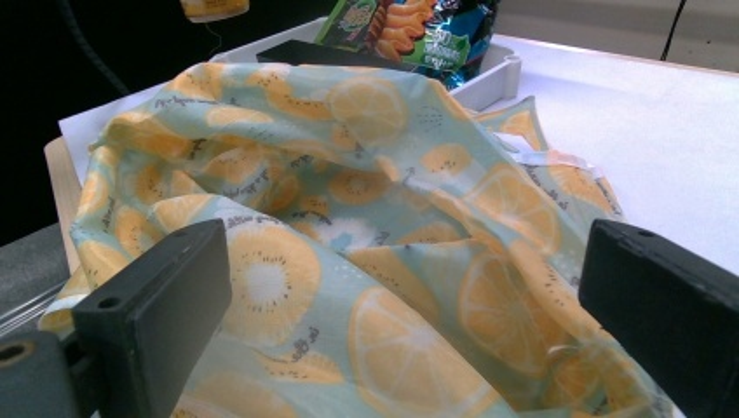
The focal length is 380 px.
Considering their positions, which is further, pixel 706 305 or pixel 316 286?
pixel 316 286

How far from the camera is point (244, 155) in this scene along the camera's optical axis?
0.642 ft

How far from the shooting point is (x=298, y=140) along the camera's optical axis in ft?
0.614

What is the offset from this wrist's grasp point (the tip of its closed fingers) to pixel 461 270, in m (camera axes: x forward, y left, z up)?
(0.026, -0.025, -0.016)

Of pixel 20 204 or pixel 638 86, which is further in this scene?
pixel 20 204

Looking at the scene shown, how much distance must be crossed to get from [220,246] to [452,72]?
30.9 cm

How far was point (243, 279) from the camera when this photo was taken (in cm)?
10.4

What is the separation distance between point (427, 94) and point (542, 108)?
208mm

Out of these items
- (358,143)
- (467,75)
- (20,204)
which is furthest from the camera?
(20,204)

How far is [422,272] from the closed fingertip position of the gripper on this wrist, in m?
0.031

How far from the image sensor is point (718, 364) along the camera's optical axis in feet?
0.202

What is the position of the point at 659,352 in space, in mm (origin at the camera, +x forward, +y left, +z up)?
(72, -56, -28)

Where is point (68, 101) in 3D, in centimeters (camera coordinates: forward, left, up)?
(114.8, 91.7, 32.6)

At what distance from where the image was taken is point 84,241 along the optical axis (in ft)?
0.430

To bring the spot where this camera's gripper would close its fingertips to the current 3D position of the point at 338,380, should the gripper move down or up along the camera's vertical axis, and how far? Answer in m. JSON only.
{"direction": "down", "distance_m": 0.043}

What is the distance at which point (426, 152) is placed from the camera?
0.595 feet

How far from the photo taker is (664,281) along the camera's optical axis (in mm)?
70

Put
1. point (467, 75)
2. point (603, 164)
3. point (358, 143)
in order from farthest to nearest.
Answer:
point (467, 75)
point (603, 164)
point (358, 143)

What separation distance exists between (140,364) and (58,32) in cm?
135.8

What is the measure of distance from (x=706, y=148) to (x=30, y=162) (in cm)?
160.5

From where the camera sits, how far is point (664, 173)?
0.839ft

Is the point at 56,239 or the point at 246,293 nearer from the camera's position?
the point at 246,293

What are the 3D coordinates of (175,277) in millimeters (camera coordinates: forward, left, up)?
(65, 33, -12)

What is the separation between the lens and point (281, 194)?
202mm

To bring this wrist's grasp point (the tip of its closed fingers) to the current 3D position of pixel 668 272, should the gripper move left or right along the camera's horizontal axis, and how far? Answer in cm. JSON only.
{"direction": "right", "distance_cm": 4.6}

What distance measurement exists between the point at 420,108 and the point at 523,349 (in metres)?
0.114

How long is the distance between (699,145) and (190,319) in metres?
0.346
